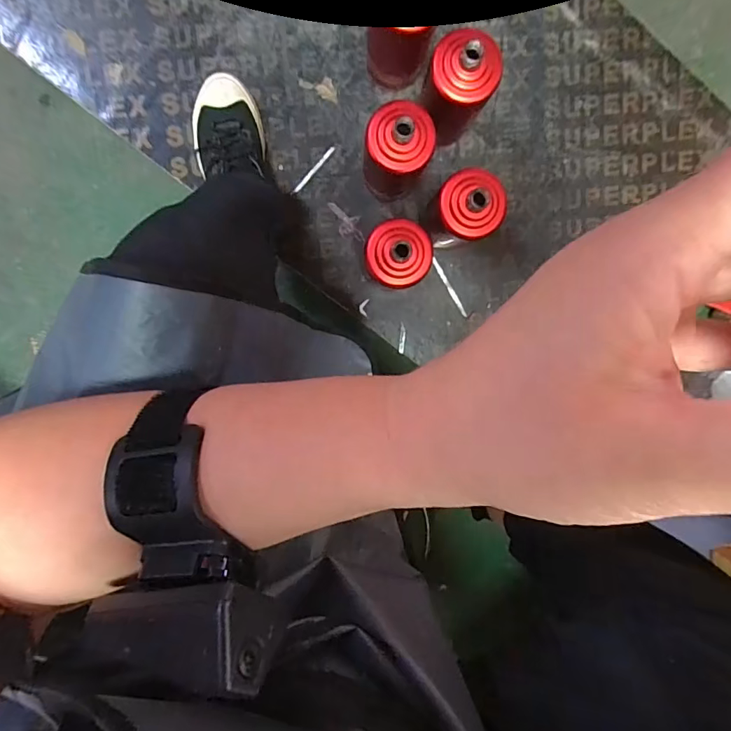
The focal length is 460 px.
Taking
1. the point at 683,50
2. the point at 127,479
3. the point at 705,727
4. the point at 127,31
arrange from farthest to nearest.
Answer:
the point at 683,50 → the point at 127,31 → the point at 705,727 → the point at 127,479

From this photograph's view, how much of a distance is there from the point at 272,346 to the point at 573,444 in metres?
0.211

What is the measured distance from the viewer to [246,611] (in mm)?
148

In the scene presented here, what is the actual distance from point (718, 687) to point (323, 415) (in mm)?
324

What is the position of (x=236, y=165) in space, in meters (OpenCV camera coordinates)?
(-0.170, -0.262, 0.606)

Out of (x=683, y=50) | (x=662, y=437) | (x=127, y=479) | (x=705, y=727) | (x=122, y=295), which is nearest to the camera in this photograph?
(x=662, y=437)

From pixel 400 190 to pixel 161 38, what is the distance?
40.6 cm

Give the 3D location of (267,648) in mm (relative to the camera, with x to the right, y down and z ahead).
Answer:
(-32, 93, 152)

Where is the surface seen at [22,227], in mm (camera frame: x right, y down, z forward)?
(-580, -234, 780)

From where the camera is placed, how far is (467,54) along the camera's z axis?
509 mm

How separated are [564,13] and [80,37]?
69.6 cm

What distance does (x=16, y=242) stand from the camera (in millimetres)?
781

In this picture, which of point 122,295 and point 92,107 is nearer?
point 122,295

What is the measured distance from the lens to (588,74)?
0.689m

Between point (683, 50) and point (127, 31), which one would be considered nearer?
point (127, 31)

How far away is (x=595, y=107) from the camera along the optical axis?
27.50 inches

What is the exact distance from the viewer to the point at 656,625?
1.048 feet

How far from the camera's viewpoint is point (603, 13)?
0.679m

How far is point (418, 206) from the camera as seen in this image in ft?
2.293

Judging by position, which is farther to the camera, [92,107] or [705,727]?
[92,107]

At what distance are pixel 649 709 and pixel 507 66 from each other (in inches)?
30.35

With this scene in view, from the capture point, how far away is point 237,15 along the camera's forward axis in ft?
2.173

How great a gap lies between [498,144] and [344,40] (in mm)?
274
